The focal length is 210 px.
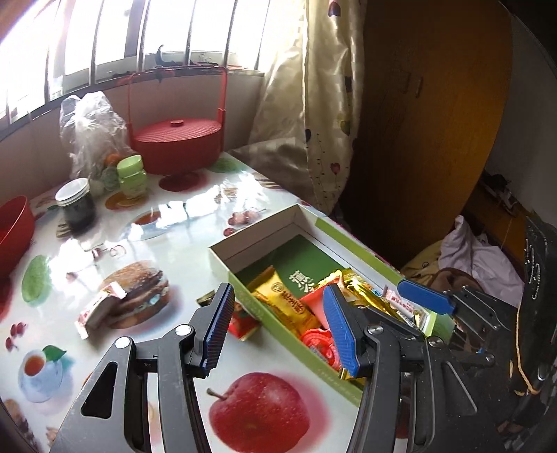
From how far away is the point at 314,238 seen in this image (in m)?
0.303

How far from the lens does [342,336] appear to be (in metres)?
0.081

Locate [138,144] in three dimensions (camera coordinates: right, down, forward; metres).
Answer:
(-0.285, -0.185, 0.346)

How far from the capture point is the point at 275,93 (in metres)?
0.630

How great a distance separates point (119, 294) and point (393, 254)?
3.517 feet

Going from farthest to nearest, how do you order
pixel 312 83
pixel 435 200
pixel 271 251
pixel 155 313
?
pixel 435 200
pixel 312 83
pixel 271 251
pixel 155 313

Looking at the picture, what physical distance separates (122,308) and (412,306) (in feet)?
1.097

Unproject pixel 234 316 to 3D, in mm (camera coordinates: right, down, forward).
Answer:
(-38, 74, 180)

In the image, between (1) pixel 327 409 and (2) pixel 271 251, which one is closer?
(1) pixel 327 409

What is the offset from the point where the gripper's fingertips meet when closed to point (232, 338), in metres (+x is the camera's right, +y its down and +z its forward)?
(-0.042, 0.065, 0.055)

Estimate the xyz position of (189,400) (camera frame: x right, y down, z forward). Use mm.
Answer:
(-25, 48, 44)

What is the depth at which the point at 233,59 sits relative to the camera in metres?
0.533

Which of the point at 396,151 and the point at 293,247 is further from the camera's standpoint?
the point at 396,151

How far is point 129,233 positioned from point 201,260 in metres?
0.125

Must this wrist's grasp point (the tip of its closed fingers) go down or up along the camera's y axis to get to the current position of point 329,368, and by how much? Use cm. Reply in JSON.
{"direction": "down", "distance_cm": 7.3}

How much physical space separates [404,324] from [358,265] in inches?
5.99

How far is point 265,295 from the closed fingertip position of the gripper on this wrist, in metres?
0.068

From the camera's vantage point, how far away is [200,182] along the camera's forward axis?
1.249 ft

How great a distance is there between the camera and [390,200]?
0.854 meters

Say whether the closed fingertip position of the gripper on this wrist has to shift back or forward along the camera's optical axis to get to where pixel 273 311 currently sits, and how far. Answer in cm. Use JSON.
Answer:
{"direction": "forward", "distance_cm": 5.8}

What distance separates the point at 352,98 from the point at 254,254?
0.604m

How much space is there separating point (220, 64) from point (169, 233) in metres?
0.600

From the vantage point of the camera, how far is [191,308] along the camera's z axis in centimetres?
19.9

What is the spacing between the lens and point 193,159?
39.8 centimetres

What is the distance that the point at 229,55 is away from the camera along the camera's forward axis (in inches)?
20.21

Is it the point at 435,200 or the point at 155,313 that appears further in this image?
the point at 435,200

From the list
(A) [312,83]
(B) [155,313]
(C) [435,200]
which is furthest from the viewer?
(C) [435,200]
